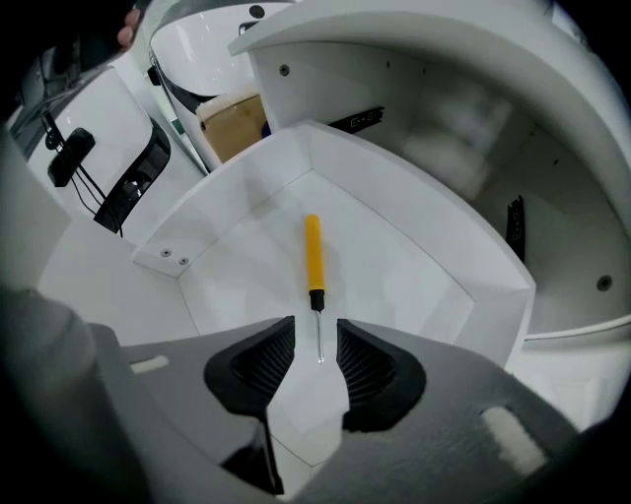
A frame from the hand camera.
The image puts the screwdriver at (313, 258) at a depth of 15.9 cm.
Depth-wise, pixel (233, 222) exceeds pixel (283, 290) by 3.3 cm.
Between pixel (245, 139) and pixel (449, 289), the greater distance from the camera belongs to pixel (245, 139).
